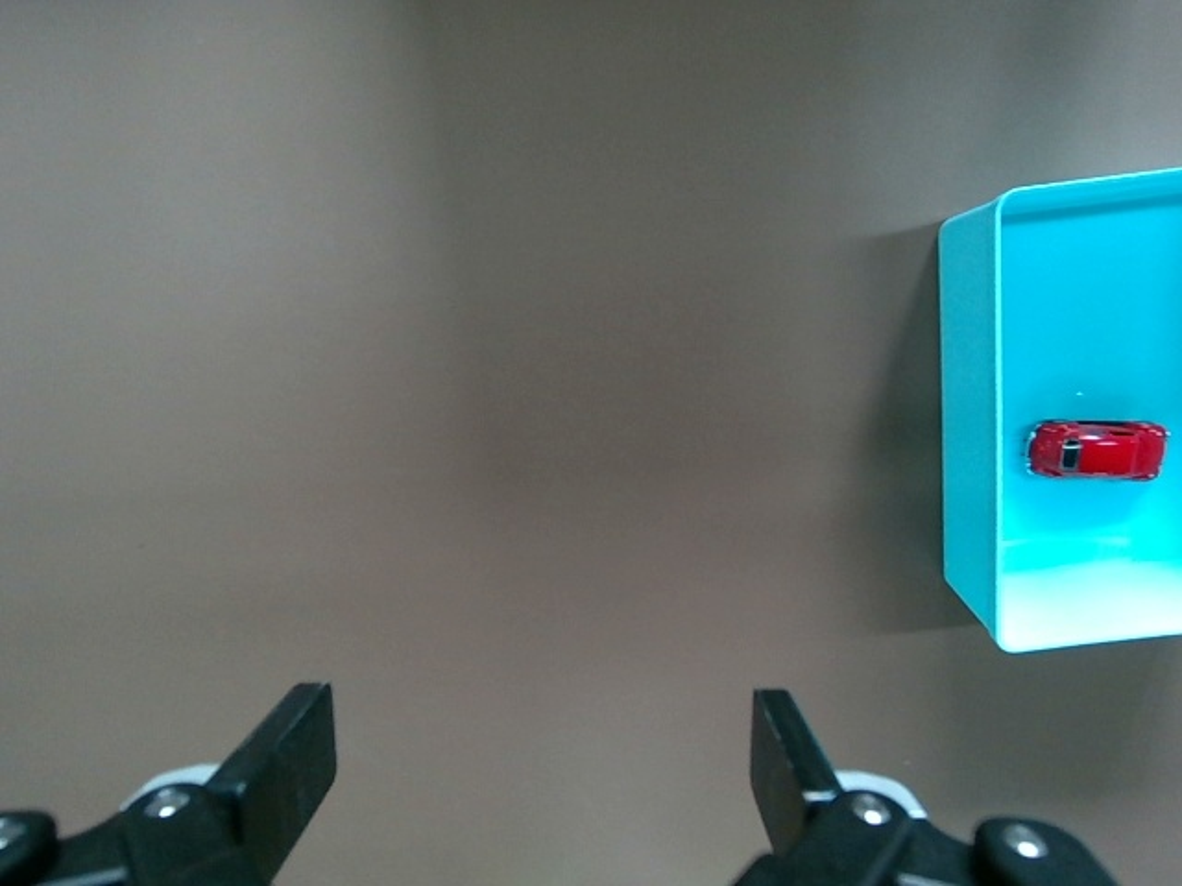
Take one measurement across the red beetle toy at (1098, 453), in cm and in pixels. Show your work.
Real span ≈ 4.4 cm
Endpoints: (1098, 421), (1098, 477)
Span in pixels = 477 - 421 = 56 px
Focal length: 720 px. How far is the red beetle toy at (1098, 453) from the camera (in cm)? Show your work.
Depth = focal length * real span / span in pixels = 720 * 4.4 / 56 = 56.6 cm
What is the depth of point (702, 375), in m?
0.571
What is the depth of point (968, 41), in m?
0.519
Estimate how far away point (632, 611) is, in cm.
61.3
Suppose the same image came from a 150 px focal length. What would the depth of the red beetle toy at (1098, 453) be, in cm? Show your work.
Depth = focal length * real span / span in pixels = 150 * 4.4 / 56 = 11.8 cm
